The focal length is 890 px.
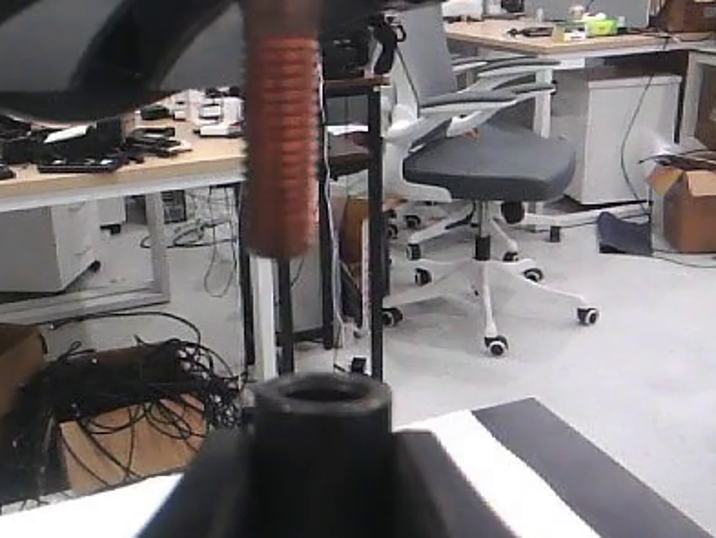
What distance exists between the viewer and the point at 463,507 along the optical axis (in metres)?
0.096

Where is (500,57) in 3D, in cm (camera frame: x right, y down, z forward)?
(52.2, -77.9, 330.1)

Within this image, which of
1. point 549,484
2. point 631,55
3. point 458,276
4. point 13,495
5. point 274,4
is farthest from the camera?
point 631,55

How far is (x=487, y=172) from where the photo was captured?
7.981 feet

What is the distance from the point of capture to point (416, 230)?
3.199 meters

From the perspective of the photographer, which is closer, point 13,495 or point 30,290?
point 13,495

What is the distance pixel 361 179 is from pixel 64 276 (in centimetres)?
105.9

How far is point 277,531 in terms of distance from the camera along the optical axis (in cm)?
10.7

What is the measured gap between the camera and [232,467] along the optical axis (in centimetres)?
10.3

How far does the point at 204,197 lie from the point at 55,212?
31.18 inches

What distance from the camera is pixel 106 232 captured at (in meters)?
3.299

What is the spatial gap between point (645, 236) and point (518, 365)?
113.5 centimetres

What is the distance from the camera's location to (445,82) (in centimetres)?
260.9

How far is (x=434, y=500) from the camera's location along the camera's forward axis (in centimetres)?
9.7

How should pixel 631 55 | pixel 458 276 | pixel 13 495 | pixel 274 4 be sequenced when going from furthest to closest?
pixel 631 55 → pixel 458 276 → pixel 13 495 → pixel 274 4

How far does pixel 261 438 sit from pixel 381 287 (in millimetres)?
2354

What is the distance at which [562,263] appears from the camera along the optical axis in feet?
10.139

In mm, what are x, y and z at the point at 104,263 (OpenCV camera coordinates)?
(-889, -19, 3100)

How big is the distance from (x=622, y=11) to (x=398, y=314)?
1570 millimetres

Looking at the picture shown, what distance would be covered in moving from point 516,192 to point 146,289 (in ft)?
4.045

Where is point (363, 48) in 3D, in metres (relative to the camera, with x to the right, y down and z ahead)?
(0.012, -0.501, 2.018)

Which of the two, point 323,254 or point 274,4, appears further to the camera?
point 323,254

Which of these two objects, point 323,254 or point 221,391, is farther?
point 323,254
